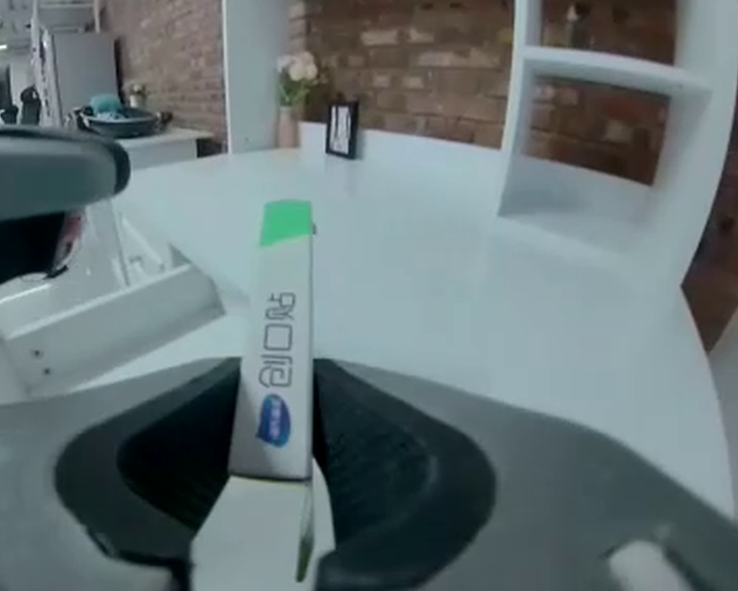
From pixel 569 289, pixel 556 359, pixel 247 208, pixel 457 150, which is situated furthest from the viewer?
pixel 457 150

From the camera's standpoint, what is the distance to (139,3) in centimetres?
110.7

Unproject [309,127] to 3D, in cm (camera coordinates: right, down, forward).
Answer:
(-16.7, -51.5, 86.5)

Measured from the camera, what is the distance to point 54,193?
8.0cm

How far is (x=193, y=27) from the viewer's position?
1.001 meters

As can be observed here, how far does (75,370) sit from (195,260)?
0.211 metres

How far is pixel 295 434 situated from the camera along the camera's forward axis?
0.325 feet

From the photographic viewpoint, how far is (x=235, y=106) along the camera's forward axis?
71.5 centimetres

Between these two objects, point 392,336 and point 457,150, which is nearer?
point 392,336

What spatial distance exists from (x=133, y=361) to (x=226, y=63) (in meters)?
0.782

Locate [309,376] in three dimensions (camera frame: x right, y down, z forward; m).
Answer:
(-0.019, 0.027, 0.107)

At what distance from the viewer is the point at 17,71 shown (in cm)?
231.6

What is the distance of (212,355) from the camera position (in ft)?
1.235

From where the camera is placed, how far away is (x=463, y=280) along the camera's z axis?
1.215ft

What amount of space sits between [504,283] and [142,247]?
1.941ft

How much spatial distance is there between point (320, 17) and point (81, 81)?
7.468 ft

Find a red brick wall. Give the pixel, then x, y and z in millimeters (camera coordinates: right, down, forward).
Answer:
[446, 63], at (227, -550, 653)

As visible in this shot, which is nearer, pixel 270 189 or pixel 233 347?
pixel 233 347
